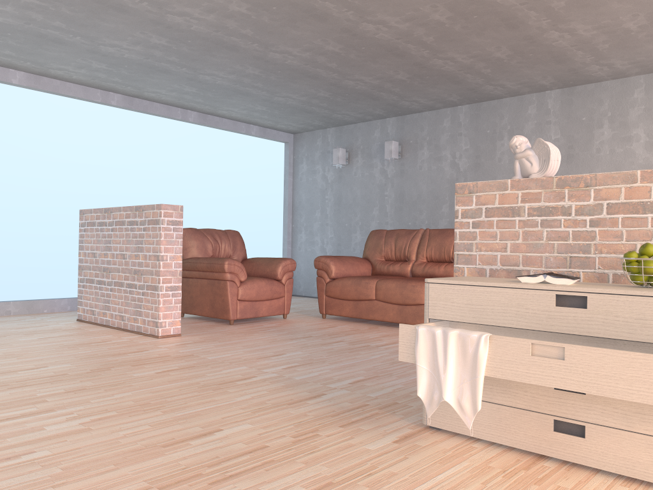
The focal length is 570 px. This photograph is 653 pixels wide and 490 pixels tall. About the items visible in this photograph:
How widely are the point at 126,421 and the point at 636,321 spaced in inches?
76.8

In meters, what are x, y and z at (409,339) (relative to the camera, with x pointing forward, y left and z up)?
(2.11, -0.31, -0.35)

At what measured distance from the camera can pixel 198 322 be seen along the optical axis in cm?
541

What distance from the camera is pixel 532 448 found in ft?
6.59

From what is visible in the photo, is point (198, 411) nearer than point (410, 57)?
Yes

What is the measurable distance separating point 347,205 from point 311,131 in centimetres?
134

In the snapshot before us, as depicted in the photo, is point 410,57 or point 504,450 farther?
point 410,57

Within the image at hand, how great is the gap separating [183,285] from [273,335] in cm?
144

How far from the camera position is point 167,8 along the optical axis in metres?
4.15

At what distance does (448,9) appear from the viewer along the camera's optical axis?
4.09 meters

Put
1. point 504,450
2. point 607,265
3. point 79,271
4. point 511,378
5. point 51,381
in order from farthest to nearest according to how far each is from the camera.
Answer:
point 79,271 → point 51,381 → point 607,265 → point 504,450 → point 511,378

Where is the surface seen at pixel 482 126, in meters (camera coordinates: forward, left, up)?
(6.59, -1.82, 1.39)

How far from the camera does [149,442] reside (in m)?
2.09

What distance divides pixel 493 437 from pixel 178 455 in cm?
115

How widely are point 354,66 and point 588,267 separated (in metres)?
3.65

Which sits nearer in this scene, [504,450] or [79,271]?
[504,450]

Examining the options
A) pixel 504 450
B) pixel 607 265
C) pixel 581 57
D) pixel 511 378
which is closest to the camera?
pixel 511 378

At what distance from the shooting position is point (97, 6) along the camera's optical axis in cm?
413

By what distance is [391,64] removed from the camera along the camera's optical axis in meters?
5.30

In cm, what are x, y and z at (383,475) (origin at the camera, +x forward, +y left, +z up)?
(183, -18, -74)

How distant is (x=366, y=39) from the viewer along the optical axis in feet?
15.4

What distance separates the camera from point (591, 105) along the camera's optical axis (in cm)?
579

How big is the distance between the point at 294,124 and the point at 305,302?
98.7 inches
